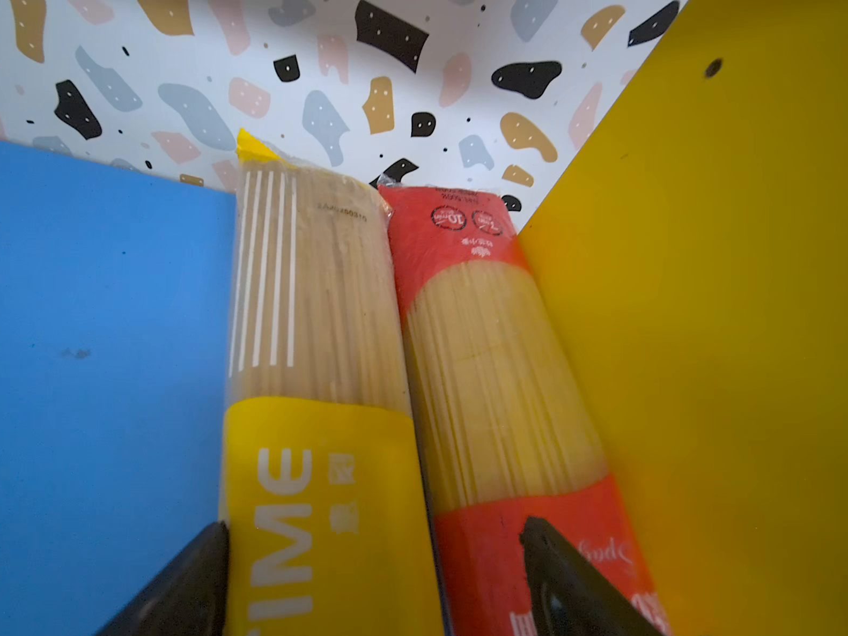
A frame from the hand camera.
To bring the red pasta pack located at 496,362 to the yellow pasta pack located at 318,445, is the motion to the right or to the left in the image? left
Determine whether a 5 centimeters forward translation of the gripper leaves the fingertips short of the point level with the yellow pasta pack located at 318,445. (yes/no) no
